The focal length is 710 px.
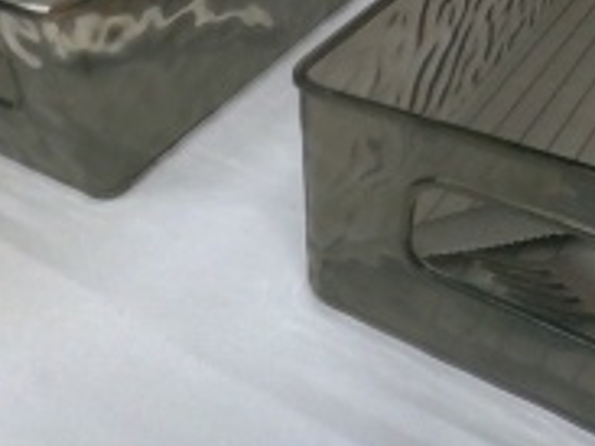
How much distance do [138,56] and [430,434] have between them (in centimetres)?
15.5

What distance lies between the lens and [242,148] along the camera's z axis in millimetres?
281

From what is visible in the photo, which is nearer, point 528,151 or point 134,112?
point 528,151

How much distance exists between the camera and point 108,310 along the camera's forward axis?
22.1cm

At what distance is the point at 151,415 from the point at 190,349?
24 mm

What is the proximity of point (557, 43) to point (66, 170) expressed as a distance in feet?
0.72

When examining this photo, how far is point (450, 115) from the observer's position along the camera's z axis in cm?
28.0

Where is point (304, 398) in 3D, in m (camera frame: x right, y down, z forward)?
(0.001, 0.048, 0.195)

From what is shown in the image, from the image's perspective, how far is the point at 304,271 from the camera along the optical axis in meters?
0.23

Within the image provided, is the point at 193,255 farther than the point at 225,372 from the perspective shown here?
Yes

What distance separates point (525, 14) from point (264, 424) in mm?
222

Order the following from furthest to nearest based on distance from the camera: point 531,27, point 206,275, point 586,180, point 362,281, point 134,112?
1. point 531,27
2. point 134,112
3. point 206,275
4. point 362,281
5. point 586,180

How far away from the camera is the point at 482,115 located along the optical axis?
285mm

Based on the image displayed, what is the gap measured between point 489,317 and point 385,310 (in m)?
0.03

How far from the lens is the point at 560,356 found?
0.17 meters

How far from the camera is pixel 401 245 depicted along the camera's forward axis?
18.3 centimetres

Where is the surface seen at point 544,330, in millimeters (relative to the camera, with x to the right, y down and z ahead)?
(58, 25, 174)

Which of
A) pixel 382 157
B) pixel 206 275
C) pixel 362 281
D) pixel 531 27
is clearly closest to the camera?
pixel 382 157

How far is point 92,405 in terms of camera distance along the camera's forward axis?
0.639 ft

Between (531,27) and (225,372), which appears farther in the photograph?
(531,27)

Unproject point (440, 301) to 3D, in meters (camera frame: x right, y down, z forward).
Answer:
(0.036, 0.020, 0.187)

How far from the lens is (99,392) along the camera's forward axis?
0.20 metres

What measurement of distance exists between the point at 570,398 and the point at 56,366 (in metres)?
0.14
